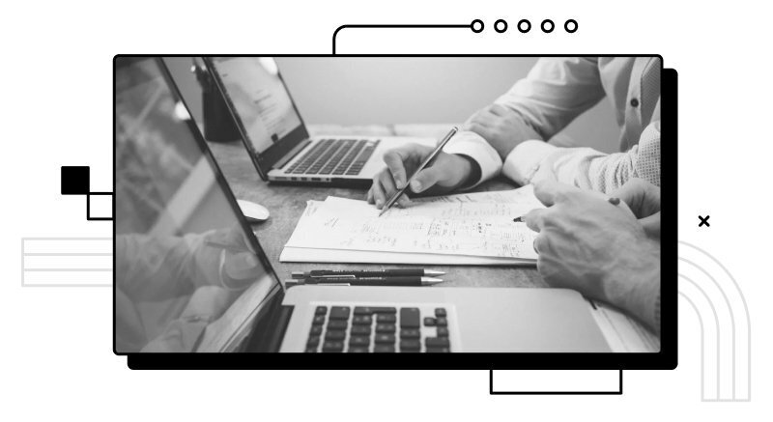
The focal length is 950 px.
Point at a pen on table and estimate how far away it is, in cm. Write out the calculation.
Location: (368, 281)
Endpoints: (285, 281), (442, 281)
Apparent size = 442 − 285 = 157 px
True size ≈ 13.6 cm
Depth = focal length × true size / apparent size = 950 × 13.6 / 157 = 82.3 cm
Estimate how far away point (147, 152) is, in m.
0.772
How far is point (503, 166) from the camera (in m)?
0.983
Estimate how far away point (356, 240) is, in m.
0.873
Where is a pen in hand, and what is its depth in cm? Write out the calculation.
Location: (418, 170)
Endpoints: (379, 215), (456, 127)
Apparent size = √((456 − 379)² + (215 − 127)²) = 117 px
True size ≈ 11.6 cm
Depth = focal length × true size / apparent size = 950 × 11.6 / 117 = 94.2 cm
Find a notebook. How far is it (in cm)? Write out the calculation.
Location: (418, 231)
Endpoints: (291, 237), (534, 233)
Apparent size = √((534 − 291)² + (237 − 233)²) = 243 px
True size ≈ 22.6 cm
Depth = focal length × true size / apparent size = 950 × 22.6 / 243 = 88.4 cm
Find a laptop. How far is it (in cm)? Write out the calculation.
Location: (245, 293)
Endpoints: (118, 204), (605, 351)
Apparent size = √((605 − 118)² + (351 − 204)²) = 509 px
True size ≈ 42.1 cm
Depth = focal length × true size / apparent size = 950 × 42.1 / 509 = 78.6 cm
